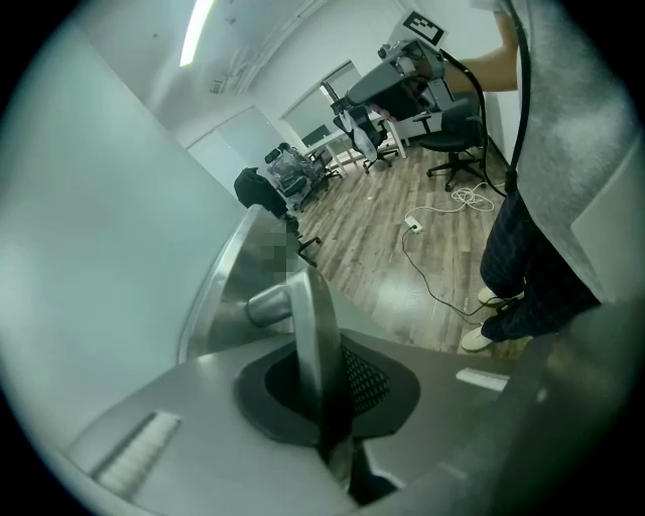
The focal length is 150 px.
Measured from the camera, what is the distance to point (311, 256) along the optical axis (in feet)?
5.617

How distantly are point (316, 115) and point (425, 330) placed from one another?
3646mm

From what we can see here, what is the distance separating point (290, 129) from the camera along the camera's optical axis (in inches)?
111.59

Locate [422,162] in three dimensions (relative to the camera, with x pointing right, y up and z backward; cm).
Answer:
(123.9, 112.6, -151.5)

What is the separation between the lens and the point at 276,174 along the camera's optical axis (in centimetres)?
257.9

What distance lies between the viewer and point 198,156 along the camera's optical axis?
1.833m

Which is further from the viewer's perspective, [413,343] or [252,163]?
[252,163]

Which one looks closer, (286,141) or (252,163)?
(252,163)

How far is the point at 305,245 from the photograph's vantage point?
1.790 metres

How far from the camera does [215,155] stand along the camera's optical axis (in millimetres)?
2018

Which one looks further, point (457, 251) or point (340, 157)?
point (340, 157)

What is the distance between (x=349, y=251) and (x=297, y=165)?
6.324ft

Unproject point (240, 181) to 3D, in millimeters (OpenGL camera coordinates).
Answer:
(-821, 709, -1313)

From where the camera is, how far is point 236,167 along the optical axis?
230.0 centimetres

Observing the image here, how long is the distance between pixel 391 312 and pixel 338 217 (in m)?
1.321

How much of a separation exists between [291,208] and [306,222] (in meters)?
0.961

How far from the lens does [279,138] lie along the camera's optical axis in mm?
2767
